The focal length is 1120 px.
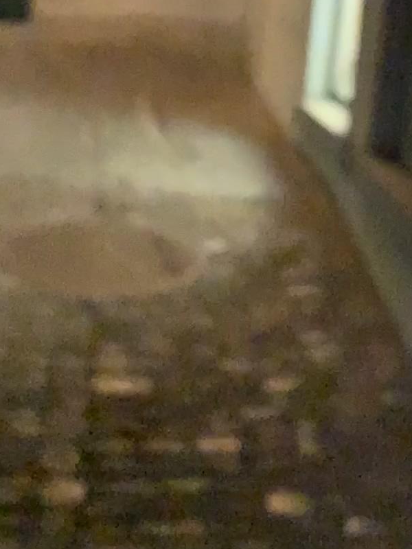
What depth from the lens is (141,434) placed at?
2.65 m

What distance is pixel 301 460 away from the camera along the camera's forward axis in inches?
101

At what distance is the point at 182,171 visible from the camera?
15.9 ft

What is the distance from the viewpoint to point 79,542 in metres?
2.22

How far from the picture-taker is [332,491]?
246 centimetres

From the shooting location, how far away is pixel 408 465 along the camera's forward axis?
8.45 feet

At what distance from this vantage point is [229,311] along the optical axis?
341 cm

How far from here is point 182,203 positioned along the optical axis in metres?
4.44
